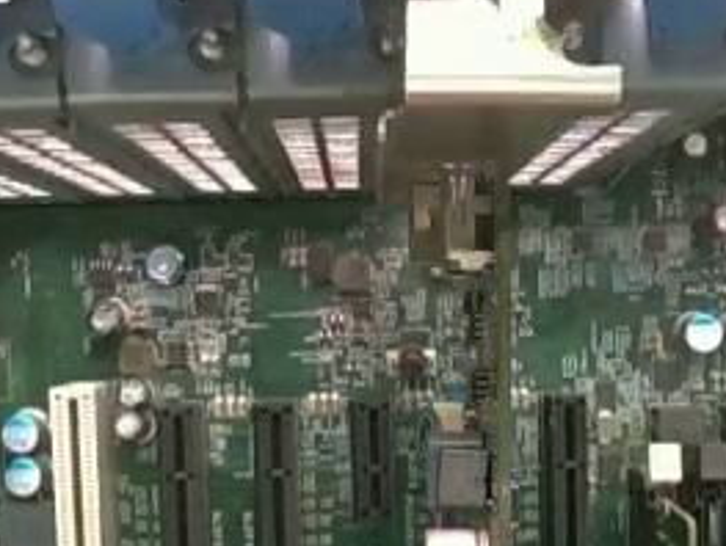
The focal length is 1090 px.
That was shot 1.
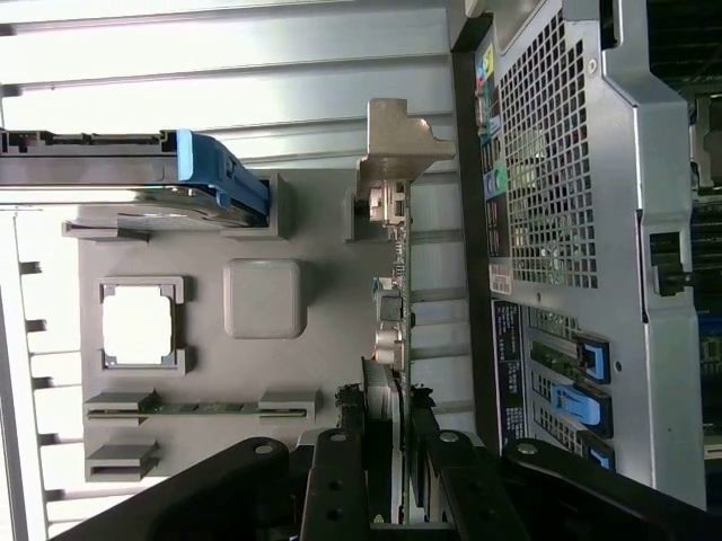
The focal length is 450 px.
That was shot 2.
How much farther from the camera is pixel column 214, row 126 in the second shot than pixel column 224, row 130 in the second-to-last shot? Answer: 15.3 cm
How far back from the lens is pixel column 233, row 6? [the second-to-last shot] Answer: about 12.6 cm
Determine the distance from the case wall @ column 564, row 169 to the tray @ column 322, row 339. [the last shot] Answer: about 18.4 cm
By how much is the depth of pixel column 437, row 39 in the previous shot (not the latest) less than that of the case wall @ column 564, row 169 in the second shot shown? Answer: 5.9 cm
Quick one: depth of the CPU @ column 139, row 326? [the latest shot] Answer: about 28.2 cm
